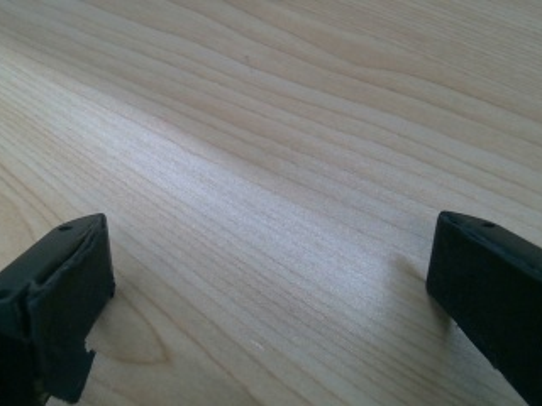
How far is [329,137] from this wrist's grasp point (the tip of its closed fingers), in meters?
0.038

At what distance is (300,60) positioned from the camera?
0.470ft

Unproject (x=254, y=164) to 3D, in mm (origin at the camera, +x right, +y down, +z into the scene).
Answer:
(-5, -12, 119)

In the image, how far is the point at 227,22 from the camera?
151 millimetres

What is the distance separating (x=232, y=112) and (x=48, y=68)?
0.241 ft

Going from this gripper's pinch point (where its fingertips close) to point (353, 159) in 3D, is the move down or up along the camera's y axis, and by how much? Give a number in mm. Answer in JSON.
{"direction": "up", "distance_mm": 21}

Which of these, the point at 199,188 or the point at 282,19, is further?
the point at 282,19

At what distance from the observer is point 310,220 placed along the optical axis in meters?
0.112

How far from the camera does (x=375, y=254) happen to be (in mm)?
109

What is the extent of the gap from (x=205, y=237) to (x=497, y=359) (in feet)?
0.238

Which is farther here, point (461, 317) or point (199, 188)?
point (199, 188)

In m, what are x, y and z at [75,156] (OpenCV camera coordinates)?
(-0.064, -0.015, 0.115)

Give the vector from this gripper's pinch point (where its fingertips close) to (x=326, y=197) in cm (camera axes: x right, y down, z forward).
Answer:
(1.8, -0.8, 0.3)

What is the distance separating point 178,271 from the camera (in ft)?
0.331

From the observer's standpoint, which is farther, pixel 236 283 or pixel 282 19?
pixel 282 19

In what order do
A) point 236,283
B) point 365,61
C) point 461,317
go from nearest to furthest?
point 461,317 < point 236,283 < point 365,61

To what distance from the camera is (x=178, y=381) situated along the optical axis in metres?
0.089

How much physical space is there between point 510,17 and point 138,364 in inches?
7.58

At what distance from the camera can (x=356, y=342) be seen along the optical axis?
0.097 m

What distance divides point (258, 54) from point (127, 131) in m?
0.059

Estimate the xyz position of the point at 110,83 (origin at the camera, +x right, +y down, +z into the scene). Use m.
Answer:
(-0.059, -0.044, 0.131)

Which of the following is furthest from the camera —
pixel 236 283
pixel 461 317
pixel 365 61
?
pixel 365 61

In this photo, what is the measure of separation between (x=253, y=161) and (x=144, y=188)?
35 mm

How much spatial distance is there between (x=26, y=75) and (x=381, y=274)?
0.142 metres

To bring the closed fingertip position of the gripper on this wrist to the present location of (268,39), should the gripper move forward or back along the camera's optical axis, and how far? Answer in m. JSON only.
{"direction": "forward", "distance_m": 0.034}

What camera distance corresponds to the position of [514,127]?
135 millimetres

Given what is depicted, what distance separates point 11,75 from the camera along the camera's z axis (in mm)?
129
